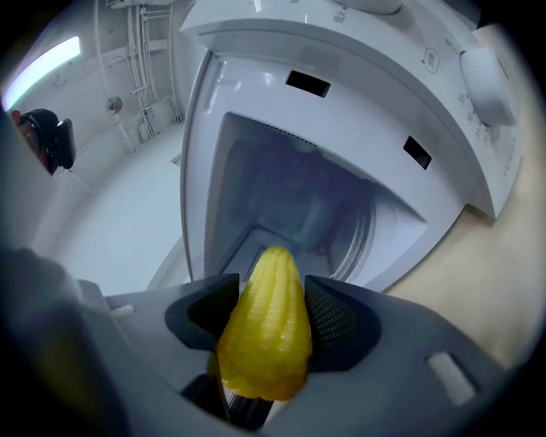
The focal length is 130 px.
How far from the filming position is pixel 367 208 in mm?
161

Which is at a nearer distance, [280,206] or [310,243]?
[310,243]

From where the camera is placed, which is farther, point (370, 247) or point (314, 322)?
point (370, 247)

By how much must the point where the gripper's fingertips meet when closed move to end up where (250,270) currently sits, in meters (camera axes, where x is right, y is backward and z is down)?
(-0.054, -0.214, 0.100)

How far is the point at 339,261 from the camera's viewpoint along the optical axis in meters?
0.17

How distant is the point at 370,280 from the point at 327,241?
0.455 ft

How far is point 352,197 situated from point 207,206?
0.771 ft

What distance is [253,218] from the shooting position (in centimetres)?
41.3

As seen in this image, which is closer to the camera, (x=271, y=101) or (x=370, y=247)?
(x=271, y=101)

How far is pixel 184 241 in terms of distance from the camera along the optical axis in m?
0.15

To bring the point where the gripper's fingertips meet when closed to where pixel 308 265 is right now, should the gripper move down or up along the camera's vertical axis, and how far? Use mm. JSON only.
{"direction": "down", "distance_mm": 65}

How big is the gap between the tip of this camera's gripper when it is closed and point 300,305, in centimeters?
3.9

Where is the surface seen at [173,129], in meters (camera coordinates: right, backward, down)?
(-1.513, -1.453, -1.272)

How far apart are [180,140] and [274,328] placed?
2058 millimetres

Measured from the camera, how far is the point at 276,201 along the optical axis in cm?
39.3

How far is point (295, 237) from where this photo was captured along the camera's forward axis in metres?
0.43

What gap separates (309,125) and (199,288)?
0.373ft

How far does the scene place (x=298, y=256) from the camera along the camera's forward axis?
0.36 m

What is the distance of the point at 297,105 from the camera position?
2.45 inches

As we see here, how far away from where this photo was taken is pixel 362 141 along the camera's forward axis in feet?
0.20

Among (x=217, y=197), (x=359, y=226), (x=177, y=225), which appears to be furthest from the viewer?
(x=177, y=225)

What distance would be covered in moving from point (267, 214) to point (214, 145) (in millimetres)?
339

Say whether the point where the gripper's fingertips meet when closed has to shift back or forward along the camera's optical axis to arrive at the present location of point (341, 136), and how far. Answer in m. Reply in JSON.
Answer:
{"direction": "back", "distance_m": 0.042}

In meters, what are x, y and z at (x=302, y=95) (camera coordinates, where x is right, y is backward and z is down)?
(0.017, -0.058, -0.069)

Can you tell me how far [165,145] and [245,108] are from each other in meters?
2.00

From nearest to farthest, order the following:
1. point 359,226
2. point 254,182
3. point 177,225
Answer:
point 359,226 → point 254,182 → point 177,225

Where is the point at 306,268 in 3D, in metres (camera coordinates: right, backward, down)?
(0.075, -0.272, 0.125)
